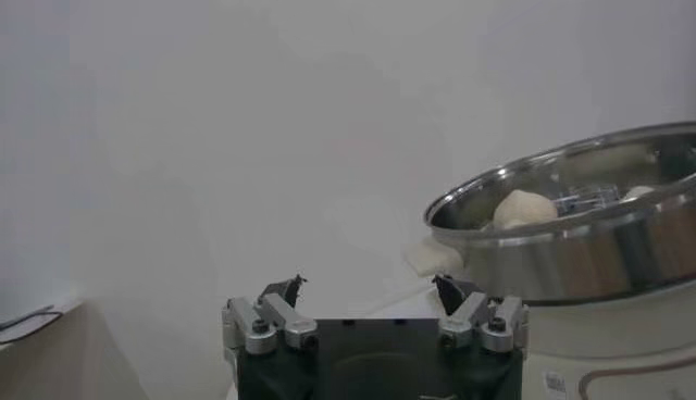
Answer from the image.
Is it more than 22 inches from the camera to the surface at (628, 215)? Nope
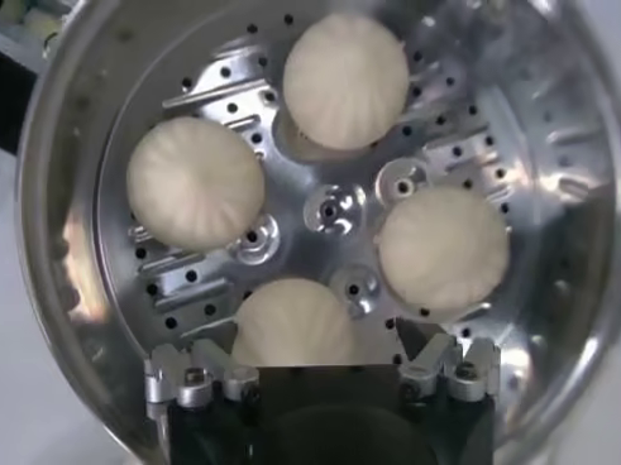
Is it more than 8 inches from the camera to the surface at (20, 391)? Yep
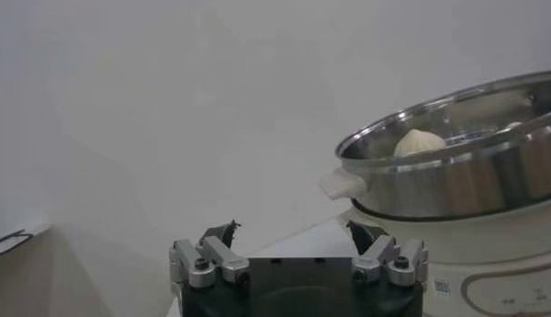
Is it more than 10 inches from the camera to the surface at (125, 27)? Yep
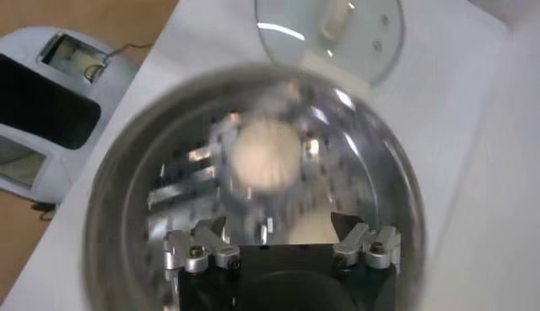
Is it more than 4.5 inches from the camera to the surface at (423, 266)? Yep
